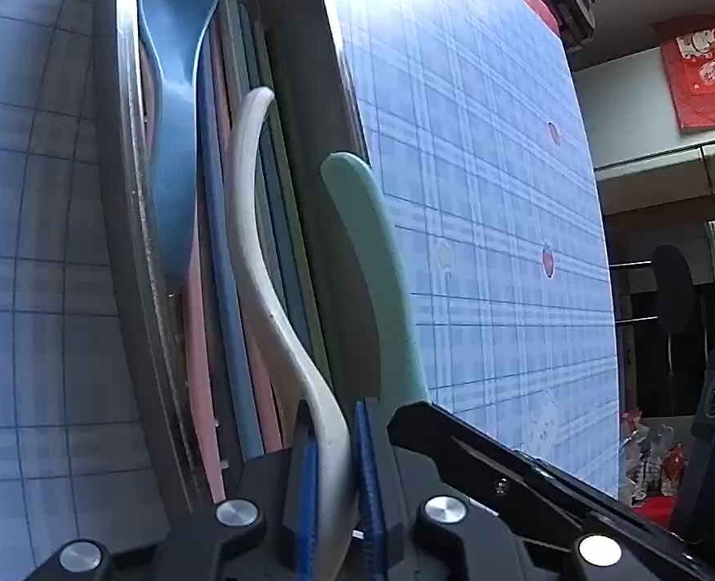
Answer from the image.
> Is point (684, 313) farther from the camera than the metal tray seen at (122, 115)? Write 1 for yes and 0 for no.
1
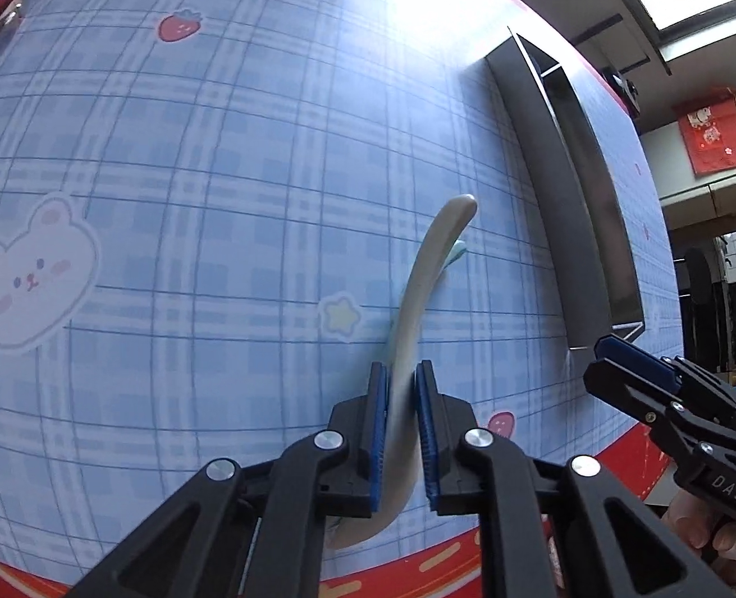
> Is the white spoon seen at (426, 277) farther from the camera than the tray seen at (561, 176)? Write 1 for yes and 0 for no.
0
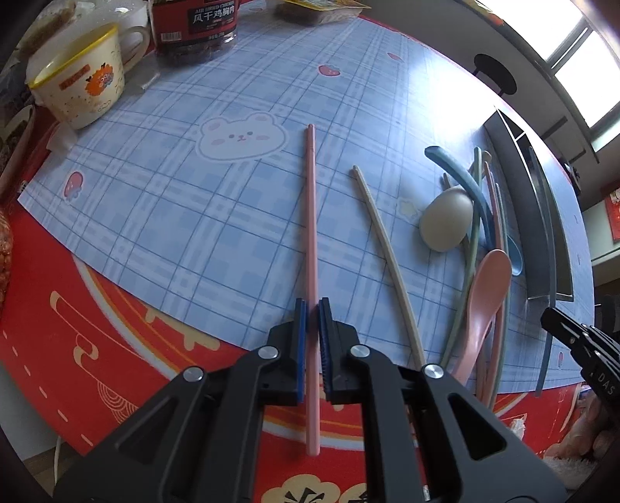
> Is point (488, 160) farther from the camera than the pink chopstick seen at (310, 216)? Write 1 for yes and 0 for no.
1
